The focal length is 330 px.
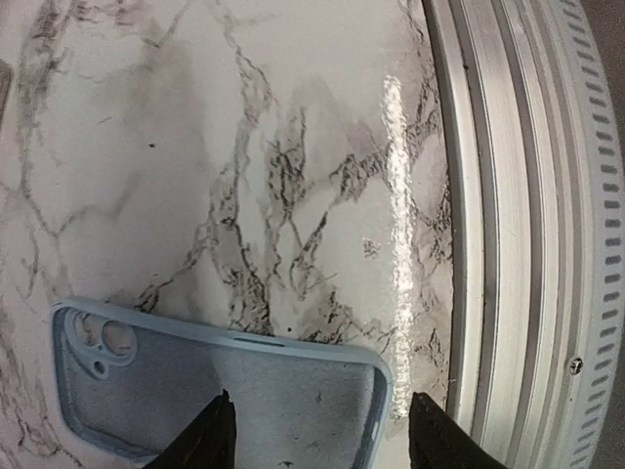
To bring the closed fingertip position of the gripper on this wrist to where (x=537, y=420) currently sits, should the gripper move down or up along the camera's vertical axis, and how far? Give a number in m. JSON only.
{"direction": "down", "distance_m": 0.047}

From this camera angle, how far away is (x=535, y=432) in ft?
0.45

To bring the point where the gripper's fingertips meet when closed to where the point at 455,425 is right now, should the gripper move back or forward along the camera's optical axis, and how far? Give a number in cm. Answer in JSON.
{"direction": "back", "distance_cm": 2.3}

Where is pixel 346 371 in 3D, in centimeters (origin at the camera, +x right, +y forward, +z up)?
(1.1, 12.9, -5.4)

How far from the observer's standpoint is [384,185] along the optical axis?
128 mm

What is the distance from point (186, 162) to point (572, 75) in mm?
212

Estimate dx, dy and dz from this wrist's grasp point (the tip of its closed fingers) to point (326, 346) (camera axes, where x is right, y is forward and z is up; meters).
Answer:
(0.002, 0.035, 0.011)

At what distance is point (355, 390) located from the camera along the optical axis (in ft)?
0.42

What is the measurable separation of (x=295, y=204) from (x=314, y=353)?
0.195ft

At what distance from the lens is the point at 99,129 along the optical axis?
0.396 feet

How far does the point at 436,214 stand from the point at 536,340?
86mm

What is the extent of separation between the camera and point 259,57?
0.12m

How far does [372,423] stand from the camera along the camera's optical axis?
130mm

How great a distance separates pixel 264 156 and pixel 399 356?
98 millimetres

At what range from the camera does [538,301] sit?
0.445 ft

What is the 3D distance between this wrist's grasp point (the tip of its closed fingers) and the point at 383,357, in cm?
4.5

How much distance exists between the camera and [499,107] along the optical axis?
132 mm

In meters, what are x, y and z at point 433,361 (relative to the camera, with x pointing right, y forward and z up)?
(0.050, 0.131, -0.052)

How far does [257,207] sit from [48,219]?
10.5cm

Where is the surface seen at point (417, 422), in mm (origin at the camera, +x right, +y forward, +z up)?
(29, 85, -54)

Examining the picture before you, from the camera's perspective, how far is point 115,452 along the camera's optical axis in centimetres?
12.4

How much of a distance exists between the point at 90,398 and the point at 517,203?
0.23 metres
